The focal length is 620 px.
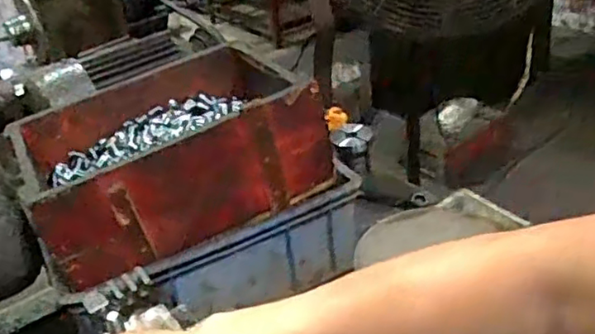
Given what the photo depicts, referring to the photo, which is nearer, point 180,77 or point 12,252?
point 12,252

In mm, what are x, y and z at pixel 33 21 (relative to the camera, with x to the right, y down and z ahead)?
(-547, -301, 1294)

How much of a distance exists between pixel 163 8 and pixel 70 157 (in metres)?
0.655

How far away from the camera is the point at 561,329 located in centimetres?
34.4

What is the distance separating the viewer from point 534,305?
0.340 m

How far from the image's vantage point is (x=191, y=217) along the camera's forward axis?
0.746m

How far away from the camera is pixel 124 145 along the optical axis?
2.794ft

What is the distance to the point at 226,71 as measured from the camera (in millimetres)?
945

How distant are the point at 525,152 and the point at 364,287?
93.94 inches

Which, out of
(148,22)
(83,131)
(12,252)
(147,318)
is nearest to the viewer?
(147,318)

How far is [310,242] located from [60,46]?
30.76 inches

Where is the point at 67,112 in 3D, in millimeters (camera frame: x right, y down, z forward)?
(-318, -76, 861)

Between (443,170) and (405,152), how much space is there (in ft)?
0.623

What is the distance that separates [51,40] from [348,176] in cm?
80.6

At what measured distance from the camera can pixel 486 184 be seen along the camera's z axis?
2576mm

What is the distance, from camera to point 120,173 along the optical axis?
0.676 m

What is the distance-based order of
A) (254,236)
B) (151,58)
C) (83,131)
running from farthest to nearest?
1. (151,58)
2. (83,131)
3. (254,236)

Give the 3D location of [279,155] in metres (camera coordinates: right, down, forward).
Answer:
(-0.022, -0.015, 0.769)

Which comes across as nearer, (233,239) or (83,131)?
(233,239)

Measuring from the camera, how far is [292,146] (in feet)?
2.526

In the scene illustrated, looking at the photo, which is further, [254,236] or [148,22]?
[148,22]

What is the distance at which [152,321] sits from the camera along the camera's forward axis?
61.6cm

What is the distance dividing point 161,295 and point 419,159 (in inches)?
67.51
